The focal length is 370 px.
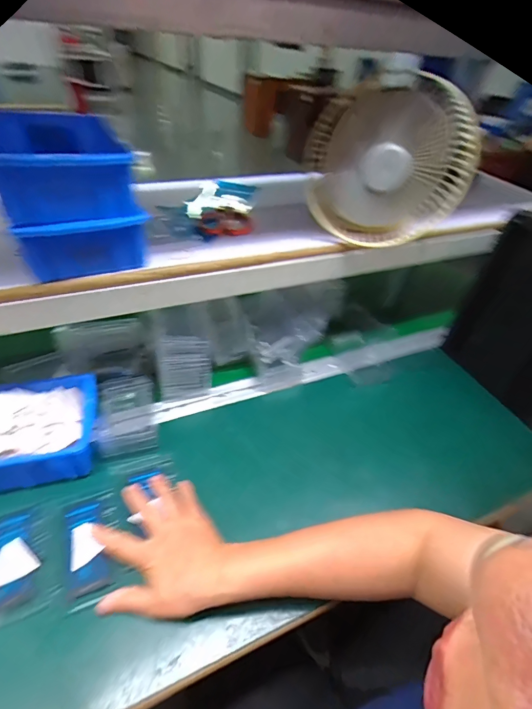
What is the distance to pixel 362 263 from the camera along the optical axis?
55.2 cm

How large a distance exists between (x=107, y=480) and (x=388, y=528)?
340 mm

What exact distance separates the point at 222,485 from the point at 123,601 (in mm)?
165

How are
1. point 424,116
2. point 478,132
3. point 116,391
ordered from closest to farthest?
point 478,132 → point 424,116 → point 116,391

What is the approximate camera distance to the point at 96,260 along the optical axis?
0.40 meters

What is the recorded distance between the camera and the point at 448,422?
0.61 meters

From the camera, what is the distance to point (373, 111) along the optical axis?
1.482 ft

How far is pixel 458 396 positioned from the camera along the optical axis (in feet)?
2.11

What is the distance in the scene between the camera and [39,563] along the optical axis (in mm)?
393

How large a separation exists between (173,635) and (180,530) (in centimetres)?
9.4

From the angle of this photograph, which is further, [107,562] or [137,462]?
[137,462]

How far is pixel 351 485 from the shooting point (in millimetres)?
519

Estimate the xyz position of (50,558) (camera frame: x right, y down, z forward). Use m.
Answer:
(-0.235, 0.223, 0.398)

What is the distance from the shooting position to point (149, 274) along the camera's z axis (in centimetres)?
43.2

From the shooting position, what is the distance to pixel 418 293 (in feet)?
2.97

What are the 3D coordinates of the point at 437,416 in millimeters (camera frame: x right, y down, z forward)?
(290, 105, 620)

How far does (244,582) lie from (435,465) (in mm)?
351

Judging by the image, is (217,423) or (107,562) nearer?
(107,562)

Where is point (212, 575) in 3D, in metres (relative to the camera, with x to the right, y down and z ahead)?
(-0.054, 0.221, 0.366)

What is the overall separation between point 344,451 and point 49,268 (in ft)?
1.49

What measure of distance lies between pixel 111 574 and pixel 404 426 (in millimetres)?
464

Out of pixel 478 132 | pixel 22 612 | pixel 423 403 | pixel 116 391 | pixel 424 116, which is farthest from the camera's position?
pixel 423 403

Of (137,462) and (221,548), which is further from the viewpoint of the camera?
(137,462)
